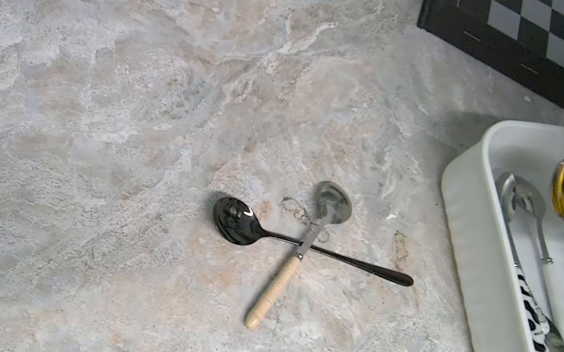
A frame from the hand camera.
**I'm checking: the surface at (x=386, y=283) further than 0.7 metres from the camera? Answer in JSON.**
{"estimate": false}

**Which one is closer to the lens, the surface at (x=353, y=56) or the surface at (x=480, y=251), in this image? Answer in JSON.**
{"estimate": "surface at (x=480, y=251)"}

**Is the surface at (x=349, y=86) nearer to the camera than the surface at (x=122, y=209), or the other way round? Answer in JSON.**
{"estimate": "surface at (x=122, y=209)"}

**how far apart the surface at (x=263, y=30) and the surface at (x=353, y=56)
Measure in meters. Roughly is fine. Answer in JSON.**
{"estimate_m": 0.11}

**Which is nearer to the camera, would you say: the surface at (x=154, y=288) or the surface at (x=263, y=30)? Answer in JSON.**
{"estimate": "surface at (x=154, y=288)"}

